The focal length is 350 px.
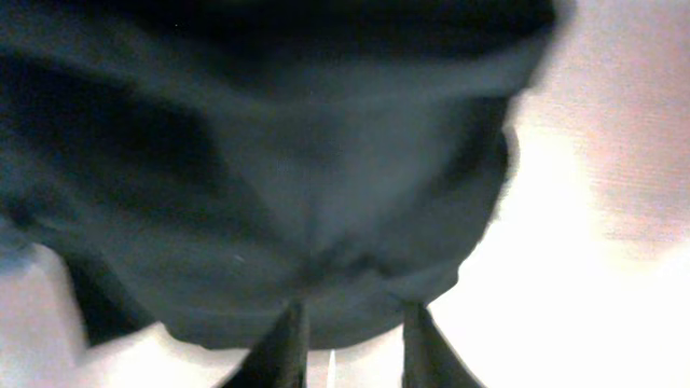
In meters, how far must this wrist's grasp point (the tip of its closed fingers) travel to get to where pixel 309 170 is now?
0.072

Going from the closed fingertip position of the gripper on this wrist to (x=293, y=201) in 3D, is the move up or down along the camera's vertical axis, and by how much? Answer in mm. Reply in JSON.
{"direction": "up", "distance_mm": 31}

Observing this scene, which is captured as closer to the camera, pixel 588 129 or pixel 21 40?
pixel 21 40

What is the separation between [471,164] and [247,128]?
0.324ft

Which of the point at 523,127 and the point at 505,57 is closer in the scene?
the point at 505,57

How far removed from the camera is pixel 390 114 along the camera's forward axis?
13.9 centimetres

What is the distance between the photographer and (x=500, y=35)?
0.132 metres

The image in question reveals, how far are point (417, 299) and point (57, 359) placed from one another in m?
0.240

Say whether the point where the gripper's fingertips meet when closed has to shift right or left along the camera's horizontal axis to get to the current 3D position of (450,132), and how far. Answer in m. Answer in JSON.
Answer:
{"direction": "right", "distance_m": 0.045}

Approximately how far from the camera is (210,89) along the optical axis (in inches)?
5.29

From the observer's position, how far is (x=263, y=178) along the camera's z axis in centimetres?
15.2

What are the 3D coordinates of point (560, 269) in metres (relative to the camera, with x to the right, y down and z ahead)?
(0.127, 0.045, 0.202)

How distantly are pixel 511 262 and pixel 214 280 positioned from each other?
0.161m

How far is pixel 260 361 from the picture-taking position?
63 millimetres

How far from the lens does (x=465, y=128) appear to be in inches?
5.79

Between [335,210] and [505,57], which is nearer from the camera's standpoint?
[505,57]

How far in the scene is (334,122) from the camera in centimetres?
14.0

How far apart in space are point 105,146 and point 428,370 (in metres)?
0.153

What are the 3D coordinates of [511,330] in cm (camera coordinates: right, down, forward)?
(11.2, 9.1, 22.8)

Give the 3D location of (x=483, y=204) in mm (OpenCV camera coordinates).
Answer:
(68, 6, 168)

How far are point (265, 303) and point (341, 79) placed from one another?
0.377ft

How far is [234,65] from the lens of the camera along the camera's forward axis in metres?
0.131

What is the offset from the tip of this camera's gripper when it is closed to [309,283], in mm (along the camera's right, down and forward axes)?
(-15, 10, 77)

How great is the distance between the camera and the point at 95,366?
0.236 m

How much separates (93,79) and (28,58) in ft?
0.068
